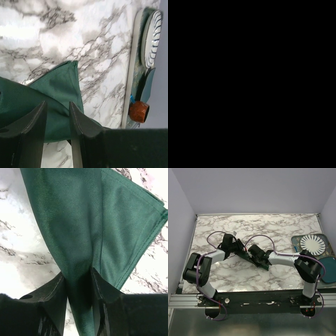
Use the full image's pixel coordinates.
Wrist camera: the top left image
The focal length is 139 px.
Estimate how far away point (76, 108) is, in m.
0.121
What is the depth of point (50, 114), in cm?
19.5
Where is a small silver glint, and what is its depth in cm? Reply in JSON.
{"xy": [24, 82], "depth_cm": 17.3}
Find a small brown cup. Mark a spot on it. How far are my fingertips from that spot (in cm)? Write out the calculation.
Where the fingertips would meet: pixel (57, 104), depth: about 14.9 cm
Small brown cup: pixel (139, 111), depth: about 49.3 cm
Forward = object depth - fingertip depth = 49.3 - 14.9 = 34.4 cm
Right of the fingertips: about 27.6 cm
Down from the fingertips: about 7.1 cm
Distance = sqrt(forward^2 + right^2 + down^2) = sqrt(34.4^2 + 27.6^2 + 7.1^2) = 44.7 cm
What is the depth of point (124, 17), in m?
0.343
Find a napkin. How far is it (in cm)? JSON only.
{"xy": [52, 88], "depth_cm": 20.4}
